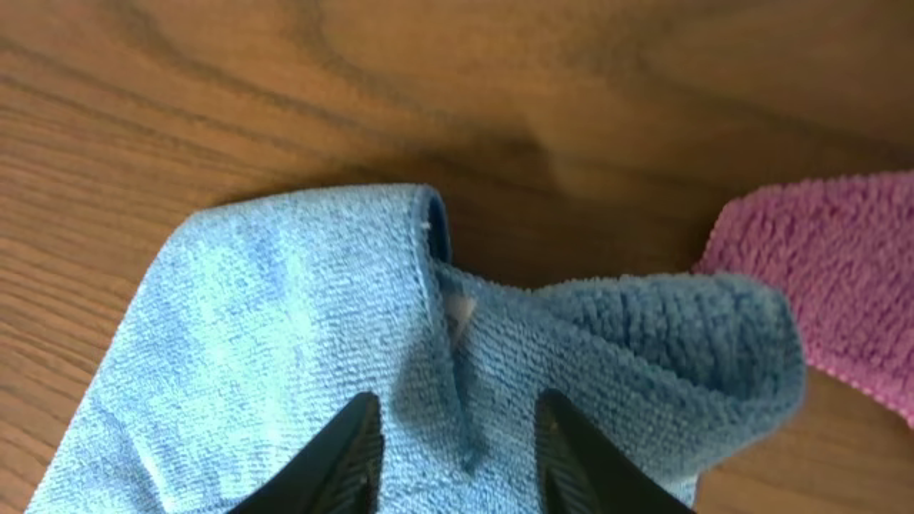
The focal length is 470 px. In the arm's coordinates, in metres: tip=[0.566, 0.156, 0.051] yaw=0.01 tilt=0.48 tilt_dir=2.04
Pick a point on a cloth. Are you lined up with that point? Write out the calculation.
Cloth: pixel (287, 316)
Going straight down, the gripper lands at: (463, 408)
Gap right in the picture ~ -0.056 m
Gap up in the picture ~ 0.018 m
Picture right, in the arm's axes = (cos(yaw), sin(yaw)) = (cos(0.01), sin(0.01)) = (1.000, 0.010)
Picture up, in the arm's axes = (-sin(yaw), cos(yaw)) = (-0.010, 1.000)
Move = gap right * picture right + gap up * picture up = -0.056 * (1.000, 0.010) + 0.018 * (-0.010, 1.000) = (-0.056, 0.017) m
Target = tip + move = (0.566, 0.156) + (-0.056, 0.017) = (0.510, 0.173) m
Length of the move = sqrt((-0.056)**2 + 0.017**2) = 0.059 m
Lined up (within 0.02 m)? 0.059 >= 0.02, so no
